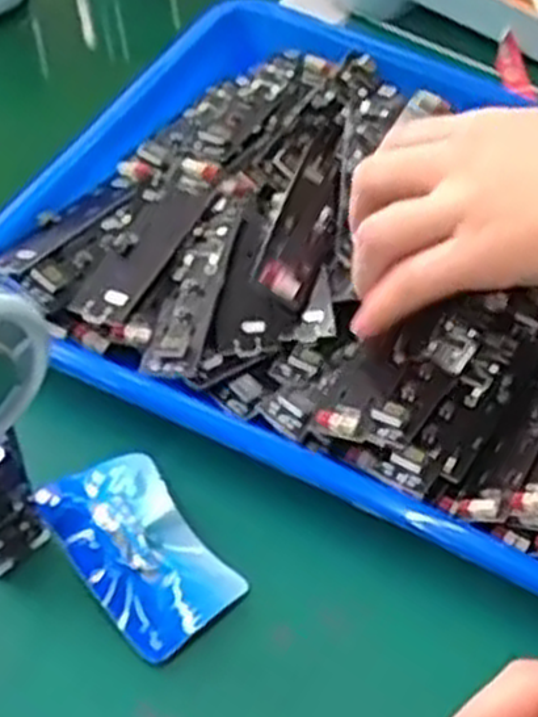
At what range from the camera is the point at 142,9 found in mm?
665

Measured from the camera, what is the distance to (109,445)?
0.436 metres

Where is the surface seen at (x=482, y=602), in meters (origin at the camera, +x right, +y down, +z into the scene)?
(0.077, 0.088, 0.361)

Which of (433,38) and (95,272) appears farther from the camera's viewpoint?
(433,38)

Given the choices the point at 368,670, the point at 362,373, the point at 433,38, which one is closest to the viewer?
the point at 368,670

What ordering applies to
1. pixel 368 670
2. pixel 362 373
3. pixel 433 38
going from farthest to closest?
pixel 433 38
pixel 362 373
pixel 368 670

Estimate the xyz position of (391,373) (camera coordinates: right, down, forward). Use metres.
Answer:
(0.051, 0.007, 0.420)

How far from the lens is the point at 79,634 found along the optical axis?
38.0 cm

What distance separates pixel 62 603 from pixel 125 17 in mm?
404

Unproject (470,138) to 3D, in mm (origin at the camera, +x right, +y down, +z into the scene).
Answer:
(77, -83, 390)

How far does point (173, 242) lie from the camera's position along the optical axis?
0.453m

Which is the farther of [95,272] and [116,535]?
[95,272]

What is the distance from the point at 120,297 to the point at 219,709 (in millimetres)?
171

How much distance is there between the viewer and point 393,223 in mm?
391

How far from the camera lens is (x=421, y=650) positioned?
14.17 inches

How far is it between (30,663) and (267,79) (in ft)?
1.033

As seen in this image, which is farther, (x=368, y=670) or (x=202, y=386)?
(x=202, y=386)

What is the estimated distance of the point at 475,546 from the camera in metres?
0.367

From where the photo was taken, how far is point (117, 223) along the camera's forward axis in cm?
46.5

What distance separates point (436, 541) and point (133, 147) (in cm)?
25.2

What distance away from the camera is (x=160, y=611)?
375mm

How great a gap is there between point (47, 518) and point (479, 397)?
177 mm

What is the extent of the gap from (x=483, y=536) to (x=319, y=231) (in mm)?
162
